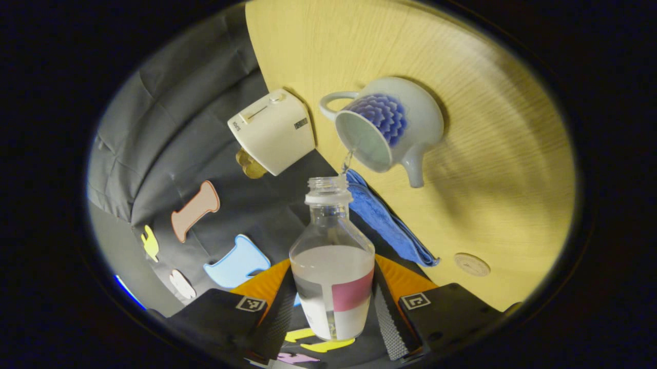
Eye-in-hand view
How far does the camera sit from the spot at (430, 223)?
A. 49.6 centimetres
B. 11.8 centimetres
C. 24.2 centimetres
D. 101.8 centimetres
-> C.
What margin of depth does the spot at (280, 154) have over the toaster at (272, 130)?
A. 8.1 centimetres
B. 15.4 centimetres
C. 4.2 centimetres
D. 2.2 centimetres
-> A.
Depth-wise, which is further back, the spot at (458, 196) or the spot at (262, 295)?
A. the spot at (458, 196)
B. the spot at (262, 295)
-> A.
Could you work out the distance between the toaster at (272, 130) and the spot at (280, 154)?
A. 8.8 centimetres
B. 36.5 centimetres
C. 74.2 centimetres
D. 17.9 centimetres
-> A.
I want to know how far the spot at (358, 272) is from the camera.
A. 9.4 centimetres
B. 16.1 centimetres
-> A.
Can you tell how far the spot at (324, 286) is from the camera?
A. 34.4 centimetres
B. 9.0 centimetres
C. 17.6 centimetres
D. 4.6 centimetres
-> B.
